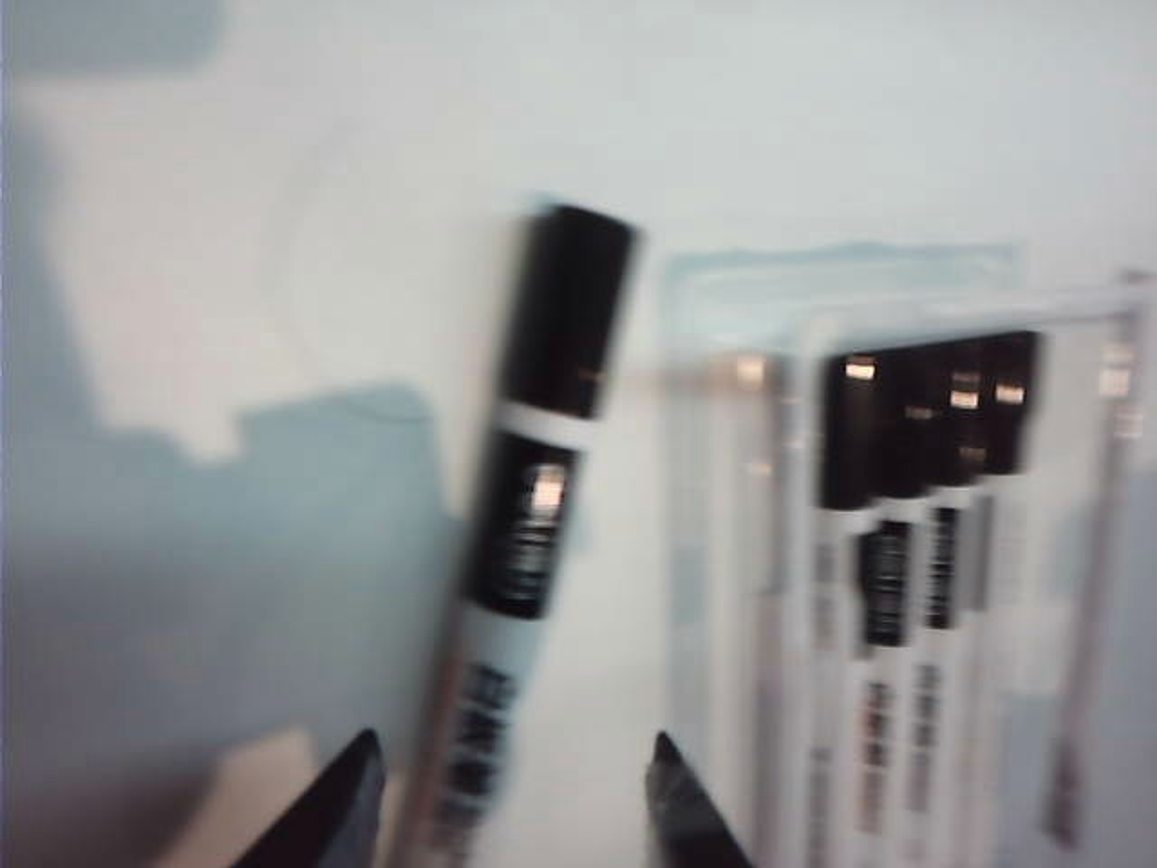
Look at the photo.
Is the black cap at (581,248) more than 3.1 cm in width?
Answer:
no
What's the physical length of the black cap at (581,248)? Tell me briefly.
Answer:
around 2.9 cm
